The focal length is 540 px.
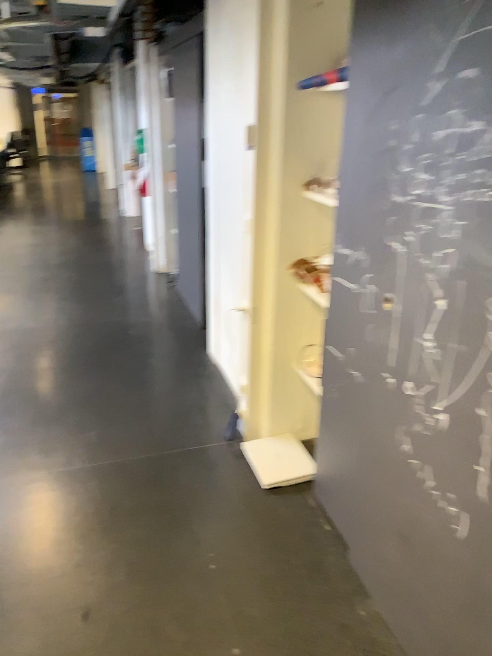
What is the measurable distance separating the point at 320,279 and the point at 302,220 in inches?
10.5

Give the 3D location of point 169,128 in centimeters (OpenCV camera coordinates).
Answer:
(-67, -170, 480)

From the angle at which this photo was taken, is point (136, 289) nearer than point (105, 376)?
No

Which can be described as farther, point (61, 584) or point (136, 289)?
point (136, 289)

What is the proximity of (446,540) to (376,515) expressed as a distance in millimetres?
381

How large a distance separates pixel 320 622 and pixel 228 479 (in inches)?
32.0

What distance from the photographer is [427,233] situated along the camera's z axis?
1.38 m

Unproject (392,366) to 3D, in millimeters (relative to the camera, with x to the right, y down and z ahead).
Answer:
(435, 135, 1605)

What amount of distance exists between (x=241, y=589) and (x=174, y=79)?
12.7 feet

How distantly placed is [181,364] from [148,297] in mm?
1374

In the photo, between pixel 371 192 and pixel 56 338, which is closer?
pixel 371 192

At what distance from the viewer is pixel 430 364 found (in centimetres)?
142

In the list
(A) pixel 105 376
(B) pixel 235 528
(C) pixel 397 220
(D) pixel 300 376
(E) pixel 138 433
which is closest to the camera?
(C) pixel 397 220

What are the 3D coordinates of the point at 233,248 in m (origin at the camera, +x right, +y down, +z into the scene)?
(-0.06, -0.39, 2.97)

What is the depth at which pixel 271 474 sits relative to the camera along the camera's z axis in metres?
2.46

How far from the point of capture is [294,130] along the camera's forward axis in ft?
7.27

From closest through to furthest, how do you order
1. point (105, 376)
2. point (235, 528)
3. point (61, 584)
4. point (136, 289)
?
point (61, 584)
point (235, 528)
point (105, 376)
point (136, 289)

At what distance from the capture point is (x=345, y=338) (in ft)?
6.44

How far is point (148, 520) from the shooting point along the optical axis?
2.21 m

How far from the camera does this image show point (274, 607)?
6.02 feet

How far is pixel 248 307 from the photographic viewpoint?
256cm

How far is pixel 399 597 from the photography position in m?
1.69

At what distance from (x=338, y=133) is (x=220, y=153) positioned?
0.98 metres
